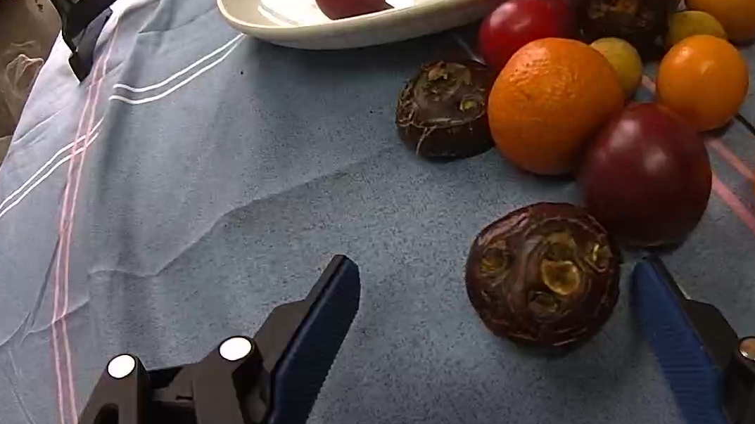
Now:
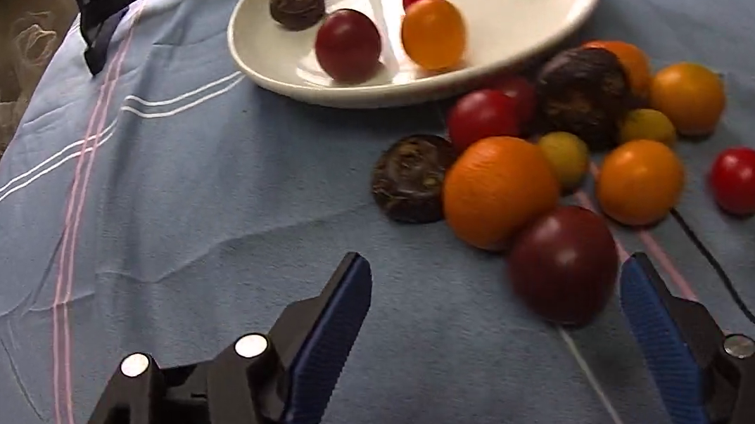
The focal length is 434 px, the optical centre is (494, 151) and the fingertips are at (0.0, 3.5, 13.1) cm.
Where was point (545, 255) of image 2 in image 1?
[627, 163]
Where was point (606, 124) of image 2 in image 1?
[656, 25]
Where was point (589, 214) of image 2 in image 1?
[666, 112]
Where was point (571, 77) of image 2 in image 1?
out of view
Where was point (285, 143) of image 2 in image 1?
[291, 97]
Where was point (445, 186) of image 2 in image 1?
[489, 102]
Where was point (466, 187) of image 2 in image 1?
[520, 91]
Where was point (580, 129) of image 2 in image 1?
[628, 32]
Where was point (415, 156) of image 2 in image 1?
[446, 80]
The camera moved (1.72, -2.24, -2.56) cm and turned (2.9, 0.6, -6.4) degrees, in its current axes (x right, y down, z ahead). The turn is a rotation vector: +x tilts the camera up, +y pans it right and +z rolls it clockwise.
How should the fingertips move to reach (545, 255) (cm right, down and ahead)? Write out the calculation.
Match in image 1: (627, 163)
Lens distortion: small
With the camera's turn undone = (627, 163) rotated by (-2.9, -0.6, 6.4) degrees = (619, 199)
Parallax in x = 619 - 545 = 74 px
Pixels from centre = 619 - 494 = 125 px
Depth = (focal length * move right - pixels from centre * move ahead) / parallax = (434 * 1.72 - 125 * (-2.56)) / 74 = (746.48 - (-320)) / 74 = 1066.48 / 74 = 14.4 cm
Right of the camera ~ 1.8 cm
Down from the camera ~ 3.6 cm
From the fingertips = (right, down, depth) - fingertips = (1.8, 3.6, 14.4) - (0.0, 3.5, 13.1) = (1.8, 0.1, 1.3) cm
Between the fingers? maybe
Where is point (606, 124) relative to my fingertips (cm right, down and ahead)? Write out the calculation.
Match in image 1: (656, 25)
Lens distortion: too large to triangulate
Depth ~ 18.7 cm
Right of the camera ~ 5.0 cm
Down from the camera ~ -1.2 cm
From the fingertips = (right, down, depth) - fingertips = (5.0, -1.2, 18.7) - (0.0, 3.5, 13.1) = (5.0, -4.7, 5.6) cm
Between the fingers? no
